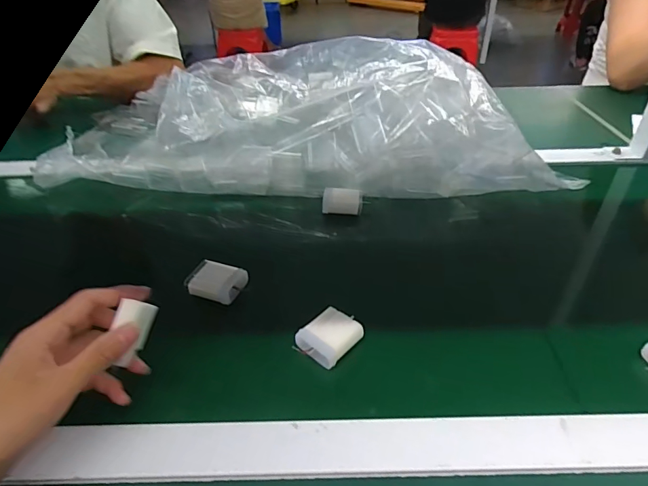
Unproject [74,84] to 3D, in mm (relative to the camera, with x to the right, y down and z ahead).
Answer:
(-474, -302, 831)

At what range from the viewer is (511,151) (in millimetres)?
560

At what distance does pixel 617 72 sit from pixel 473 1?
69.43 inches

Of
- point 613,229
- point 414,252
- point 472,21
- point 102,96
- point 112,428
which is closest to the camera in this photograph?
point 112,428

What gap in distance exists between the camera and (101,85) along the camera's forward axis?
32.35 inches

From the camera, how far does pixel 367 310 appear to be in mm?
592

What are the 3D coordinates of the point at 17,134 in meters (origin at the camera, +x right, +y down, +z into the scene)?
(-0.538, -0.192, 0.767)

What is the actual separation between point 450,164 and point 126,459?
47.8 cm

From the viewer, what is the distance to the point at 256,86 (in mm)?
743

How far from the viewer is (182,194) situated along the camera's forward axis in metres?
0.61

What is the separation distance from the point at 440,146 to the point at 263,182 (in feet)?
0.79

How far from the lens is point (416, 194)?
0.59 metres

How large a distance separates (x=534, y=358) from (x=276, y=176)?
1.248 ft

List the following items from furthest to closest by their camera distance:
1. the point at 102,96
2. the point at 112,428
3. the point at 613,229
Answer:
the point at 102,96
the point at 613,229
the point at 112,428

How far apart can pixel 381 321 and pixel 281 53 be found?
0.50m

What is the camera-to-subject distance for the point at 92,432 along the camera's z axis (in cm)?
32.2

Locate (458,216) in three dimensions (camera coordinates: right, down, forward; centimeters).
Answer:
(19.1, -3.7, 61.9)

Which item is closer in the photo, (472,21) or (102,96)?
(102,96)

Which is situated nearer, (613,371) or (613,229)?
(613,371)

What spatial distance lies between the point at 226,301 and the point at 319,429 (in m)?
0.16

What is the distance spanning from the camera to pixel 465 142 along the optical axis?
0.56m

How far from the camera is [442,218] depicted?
61.5cm

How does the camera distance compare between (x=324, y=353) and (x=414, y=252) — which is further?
(x=414, y=252)
